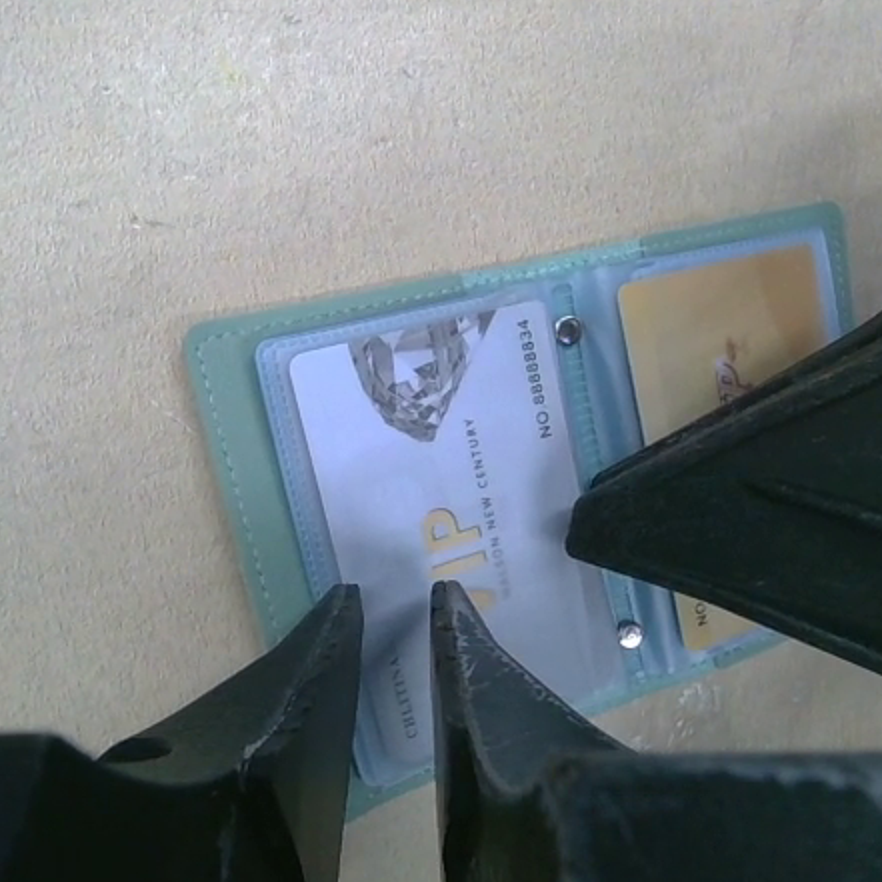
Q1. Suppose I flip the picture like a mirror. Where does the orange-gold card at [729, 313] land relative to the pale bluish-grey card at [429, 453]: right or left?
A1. left

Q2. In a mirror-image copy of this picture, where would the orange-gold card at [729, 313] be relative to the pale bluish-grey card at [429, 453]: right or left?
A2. left

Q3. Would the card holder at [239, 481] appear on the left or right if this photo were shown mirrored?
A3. right

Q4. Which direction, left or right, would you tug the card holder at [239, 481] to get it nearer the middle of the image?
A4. right

